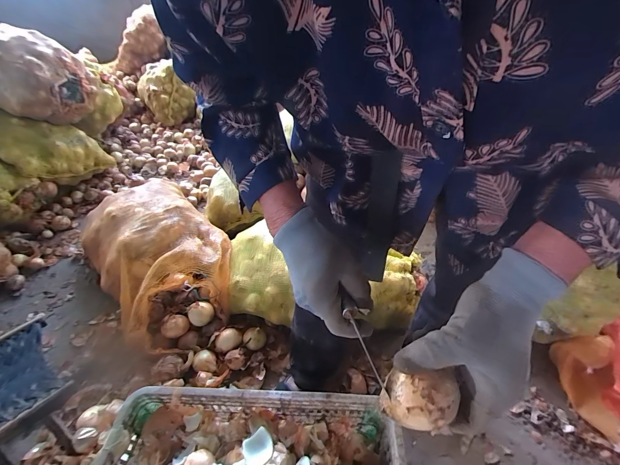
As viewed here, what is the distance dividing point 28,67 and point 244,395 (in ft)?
5.565

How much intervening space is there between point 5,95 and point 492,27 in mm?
1811

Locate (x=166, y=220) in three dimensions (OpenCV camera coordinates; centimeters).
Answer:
(-48.9, -4.1, 104.1)

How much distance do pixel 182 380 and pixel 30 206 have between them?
100.3 cm

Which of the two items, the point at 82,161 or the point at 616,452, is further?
the point at 82,161

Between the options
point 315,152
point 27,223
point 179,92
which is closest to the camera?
point 315,152

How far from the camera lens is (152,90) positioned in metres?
2.084

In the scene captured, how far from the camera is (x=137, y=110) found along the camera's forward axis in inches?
87.70

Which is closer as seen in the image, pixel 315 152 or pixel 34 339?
pixel 315 152

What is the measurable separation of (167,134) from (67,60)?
66.7 cm

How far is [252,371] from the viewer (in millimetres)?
897

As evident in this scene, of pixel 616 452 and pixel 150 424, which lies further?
pixel 616 452

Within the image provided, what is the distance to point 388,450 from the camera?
1.907ft

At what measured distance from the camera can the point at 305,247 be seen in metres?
0.308

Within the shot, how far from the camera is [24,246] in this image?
1.164m

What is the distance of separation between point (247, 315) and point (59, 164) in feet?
3.555

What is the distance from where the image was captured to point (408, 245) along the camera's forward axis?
0.417m

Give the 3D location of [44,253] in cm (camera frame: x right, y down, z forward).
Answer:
(-102.9, 8.1, 118.7)

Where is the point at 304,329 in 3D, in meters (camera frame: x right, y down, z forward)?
(-0.013, 0.215, 0.681)

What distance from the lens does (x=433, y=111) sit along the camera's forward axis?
0.183m

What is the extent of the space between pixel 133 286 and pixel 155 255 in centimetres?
11.5

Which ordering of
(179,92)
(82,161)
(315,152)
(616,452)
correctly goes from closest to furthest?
1. (315,152)
2. (616,452)
3. (82,161)
4. (179,92)

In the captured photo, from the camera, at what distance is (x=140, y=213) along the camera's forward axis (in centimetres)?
106.0
